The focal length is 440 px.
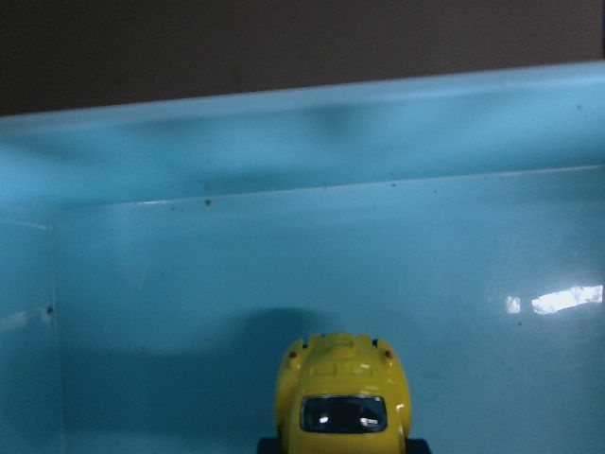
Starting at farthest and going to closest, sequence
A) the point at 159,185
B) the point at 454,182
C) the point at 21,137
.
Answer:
the point at 454,182, the point at 159,185, the point at 21,137

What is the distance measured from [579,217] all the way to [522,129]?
87mm

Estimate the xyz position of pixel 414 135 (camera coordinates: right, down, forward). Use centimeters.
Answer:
(3.2, -2.6, 12.8)

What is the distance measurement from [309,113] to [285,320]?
11.7cm

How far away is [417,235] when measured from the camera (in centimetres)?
19.5

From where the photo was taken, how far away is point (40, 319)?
0.640 feet

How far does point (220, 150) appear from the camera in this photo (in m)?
0.13

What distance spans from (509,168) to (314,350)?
0.12m

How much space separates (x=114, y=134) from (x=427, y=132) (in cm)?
8.4

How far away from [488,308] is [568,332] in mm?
36

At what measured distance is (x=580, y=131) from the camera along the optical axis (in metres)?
0.14

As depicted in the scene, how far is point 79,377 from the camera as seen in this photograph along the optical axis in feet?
0.66

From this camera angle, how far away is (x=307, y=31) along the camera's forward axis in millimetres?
202

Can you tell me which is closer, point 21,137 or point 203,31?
point 21,137

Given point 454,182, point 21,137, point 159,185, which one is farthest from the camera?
point 454,182

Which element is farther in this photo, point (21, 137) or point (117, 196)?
point (117, 196)

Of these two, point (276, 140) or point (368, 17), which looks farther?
point (368, 17)

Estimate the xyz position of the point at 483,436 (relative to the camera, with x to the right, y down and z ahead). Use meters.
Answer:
(0.078, 0.092, 0.190)

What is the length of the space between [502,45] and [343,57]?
71mm

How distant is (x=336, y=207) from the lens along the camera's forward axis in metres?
0.20

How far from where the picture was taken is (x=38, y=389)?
19.1 cm

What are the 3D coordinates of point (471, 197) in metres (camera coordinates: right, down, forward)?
(0.074, -0.013, 0.194)

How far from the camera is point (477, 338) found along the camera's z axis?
0.630ft
